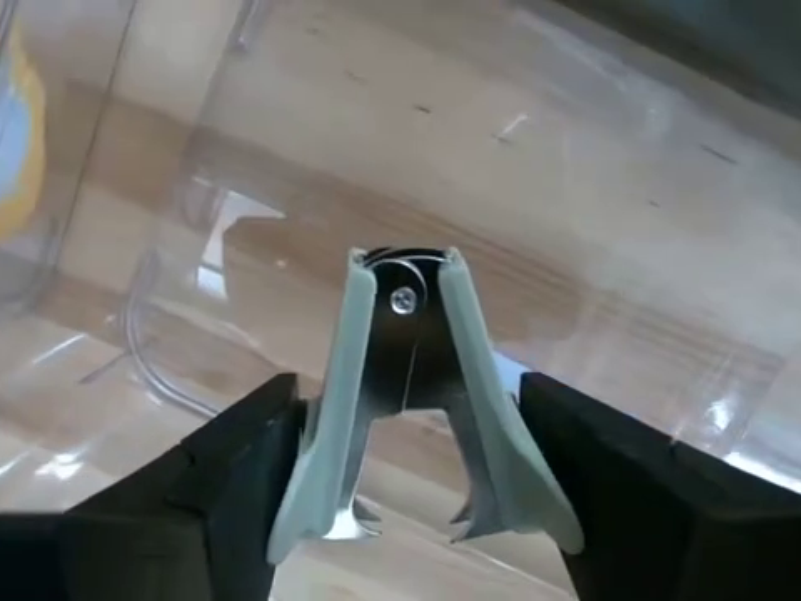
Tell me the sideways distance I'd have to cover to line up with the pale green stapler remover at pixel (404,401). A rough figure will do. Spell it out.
three millimetres left

